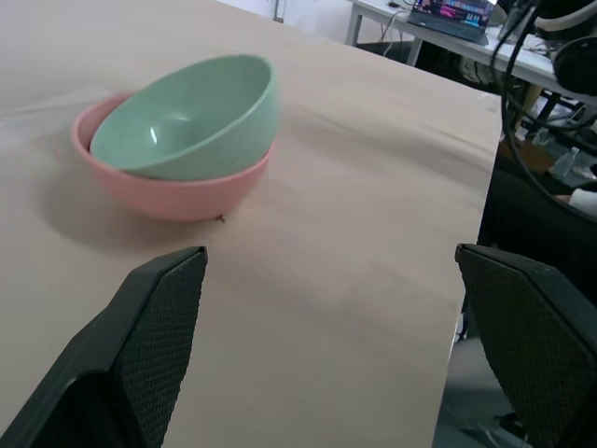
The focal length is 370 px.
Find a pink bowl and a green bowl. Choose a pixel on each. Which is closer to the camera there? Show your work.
Pink bowl: at (162, 200), depth ≈ 22.1 cm
Green bowl: at (203, 123), depth ≈ 29.7 cm
Comparison: 22.1 < 29.7
Closer: pink bowl
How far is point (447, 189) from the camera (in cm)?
37.3
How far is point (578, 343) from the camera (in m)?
0.060
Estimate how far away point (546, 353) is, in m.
0.067
